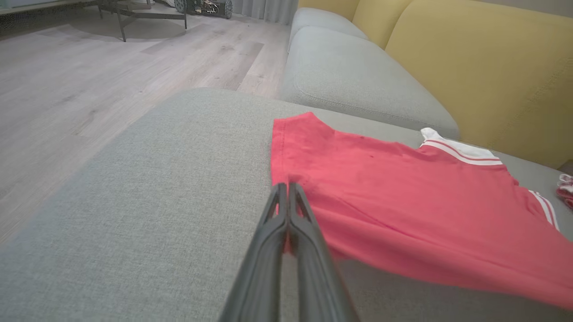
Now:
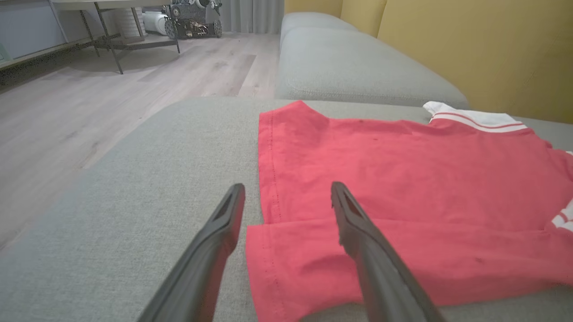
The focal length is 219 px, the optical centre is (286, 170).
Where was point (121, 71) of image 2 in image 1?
[124, 39]
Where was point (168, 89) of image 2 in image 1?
[171, 65]
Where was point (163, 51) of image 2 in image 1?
[169, 24]
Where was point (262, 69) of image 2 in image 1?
[268, 60]
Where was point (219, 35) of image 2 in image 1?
[229, 16]
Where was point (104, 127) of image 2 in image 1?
[103, 95]
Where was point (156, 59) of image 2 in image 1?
[161, 31]
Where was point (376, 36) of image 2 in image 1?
[384, 47]
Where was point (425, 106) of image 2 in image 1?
[421, 131]
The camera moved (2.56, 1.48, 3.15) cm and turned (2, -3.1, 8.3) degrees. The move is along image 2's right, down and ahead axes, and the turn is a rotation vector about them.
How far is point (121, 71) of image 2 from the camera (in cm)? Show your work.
Match in image 1: (124, 39)
Lens distortion: too large to triangulate
Depth ≈ 157.3 cm
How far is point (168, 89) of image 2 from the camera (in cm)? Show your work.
Match in image 1: (171, 65)
Lens distortion: small
Corrected for the turn = (171, 65) rotated by (-2, 3.1, -8.3) degrees = (175, 93)
Parallax in x = 175 − 168 = 7 px, too small to triangulate
Depth ≈ 139.4 cm
